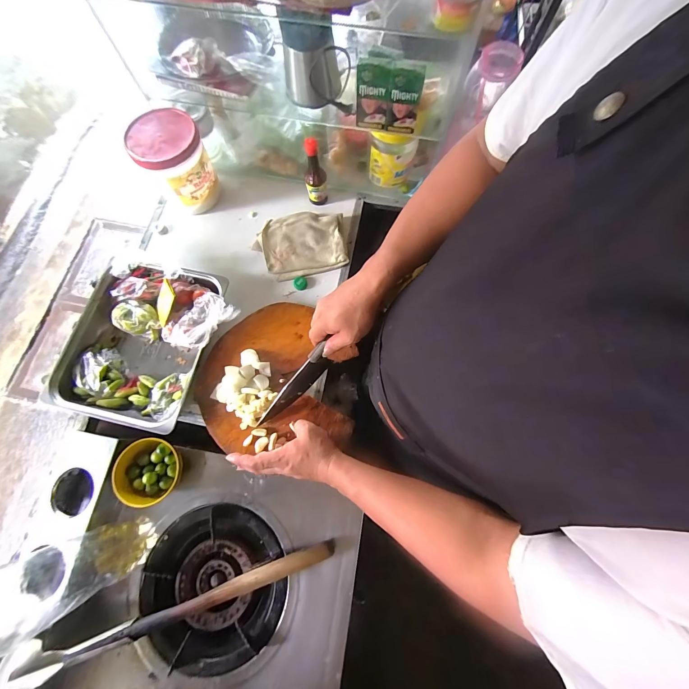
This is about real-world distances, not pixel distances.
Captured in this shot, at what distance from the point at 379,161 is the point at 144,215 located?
77.08 inches

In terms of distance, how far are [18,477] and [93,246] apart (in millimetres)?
1333

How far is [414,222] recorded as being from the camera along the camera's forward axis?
1.356 ft

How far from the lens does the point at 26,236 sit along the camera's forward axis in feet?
6.584

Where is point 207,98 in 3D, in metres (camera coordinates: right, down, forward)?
(-0.285, -0.512, 0.643)

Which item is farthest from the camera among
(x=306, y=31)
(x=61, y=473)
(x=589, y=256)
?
(x=61, y=473)

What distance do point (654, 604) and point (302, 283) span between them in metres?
0.634

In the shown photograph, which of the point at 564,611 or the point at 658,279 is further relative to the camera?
the point at 564,611

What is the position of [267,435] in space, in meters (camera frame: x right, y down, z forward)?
(-0.142, 0.168, 0.572)

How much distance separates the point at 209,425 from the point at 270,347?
0.184 metres

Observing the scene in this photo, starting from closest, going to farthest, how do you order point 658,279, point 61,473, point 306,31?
1. point 658,279
2. point 306,31
3. point 61,473

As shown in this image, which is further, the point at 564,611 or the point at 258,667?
the point at 258,667

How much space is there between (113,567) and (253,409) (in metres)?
0.350

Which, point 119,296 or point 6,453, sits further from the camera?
point 6,453

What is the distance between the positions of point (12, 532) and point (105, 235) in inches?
64.80

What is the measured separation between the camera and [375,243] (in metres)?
0.877

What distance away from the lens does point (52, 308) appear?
5.746 feet

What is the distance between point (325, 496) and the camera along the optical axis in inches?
23.52

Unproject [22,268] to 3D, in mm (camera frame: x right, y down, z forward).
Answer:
(-2022, -480, 1938)

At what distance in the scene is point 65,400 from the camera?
21.93 inches

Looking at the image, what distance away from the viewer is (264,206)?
73.2 centimetres

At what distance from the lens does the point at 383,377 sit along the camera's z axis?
1.353ft

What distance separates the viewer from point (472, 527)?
1.110 feet
